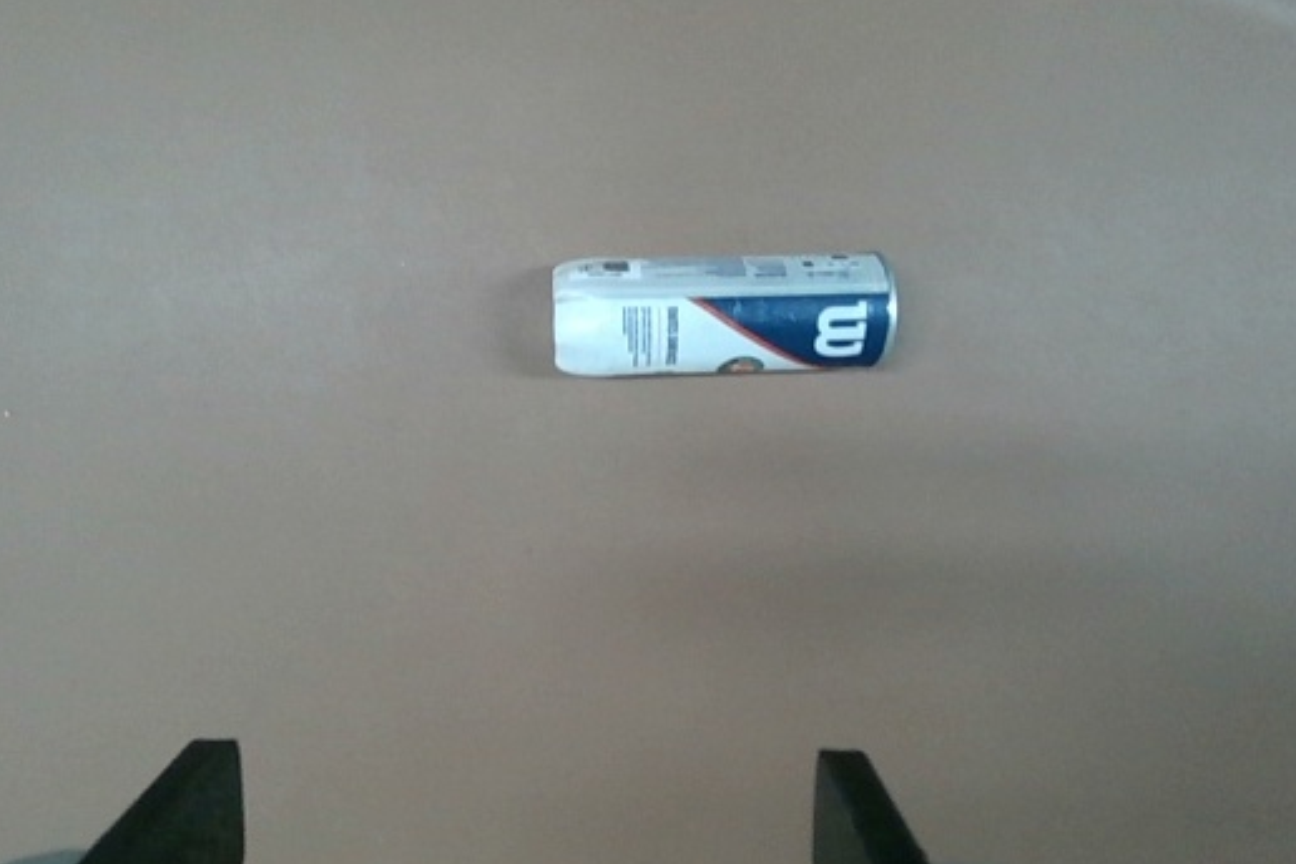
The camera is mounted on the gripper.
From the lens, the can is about sixty centimetres away.
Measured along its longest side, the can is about twenty-one centimetres.
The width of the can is seven centimetres.
